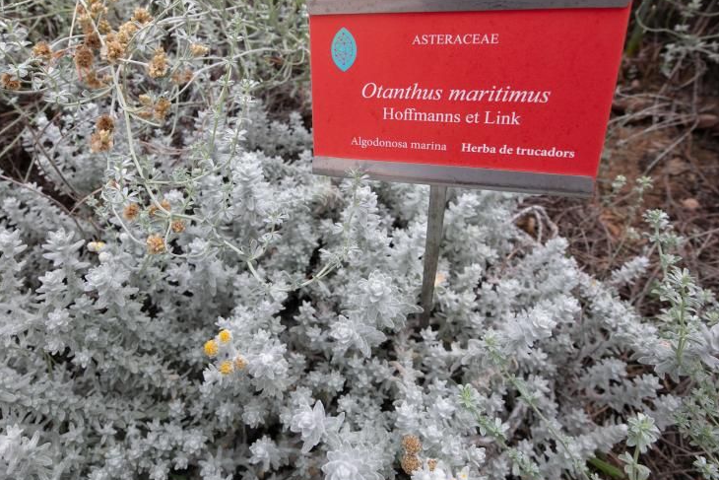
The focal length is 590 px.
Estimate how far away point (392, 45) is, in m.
0.329
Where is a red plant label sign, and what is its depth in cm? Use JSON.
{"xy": [467, 94], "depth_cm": 32.3}
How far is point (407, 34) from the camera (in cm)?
32.3
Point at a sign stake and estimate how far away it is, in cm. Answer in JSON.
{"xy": [431, 248], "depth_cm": 37.2}
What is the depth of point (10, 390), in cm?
33.7
